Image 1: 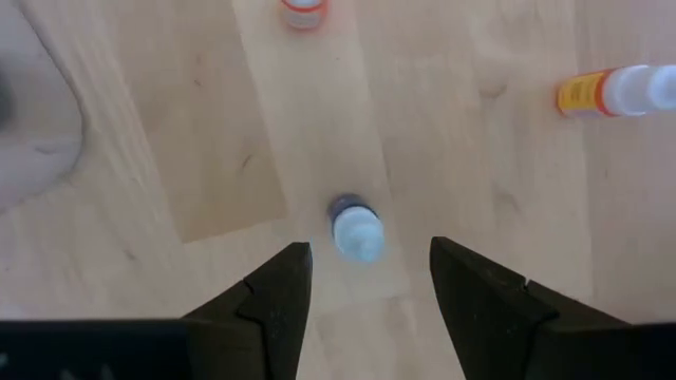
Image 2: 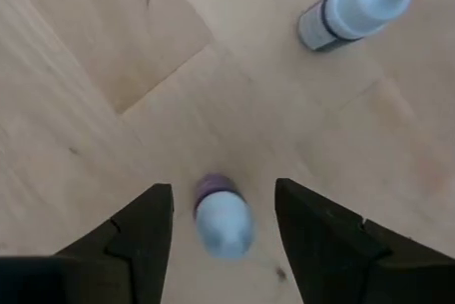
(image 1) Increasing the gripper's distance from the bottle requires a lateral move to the left.
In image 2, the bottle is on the right.
